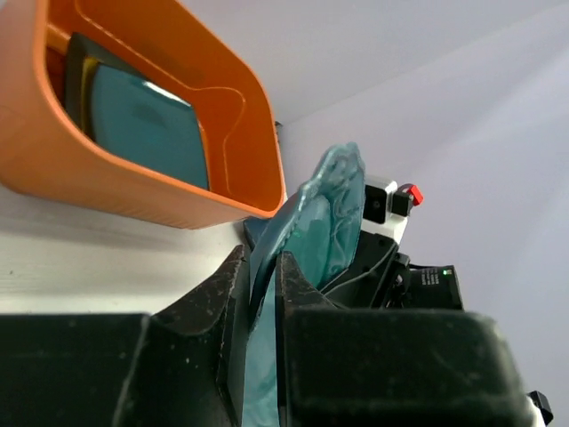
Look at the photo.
- What's the as-the-crow-flies distance from pixel column 78, row 117 to pixel column 454, row 156? I need it in inches. A rough figure will do.
- Around 31 inches
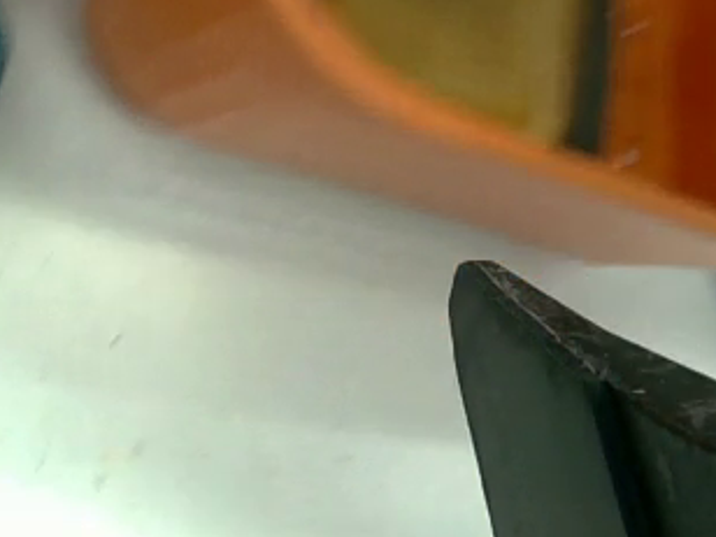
- What's the as-the-crow-flies distance from pixel column 447, row 233 to pixel column 410, row 22? I need it in inches. A rough figure will do.
- Around 5 inches
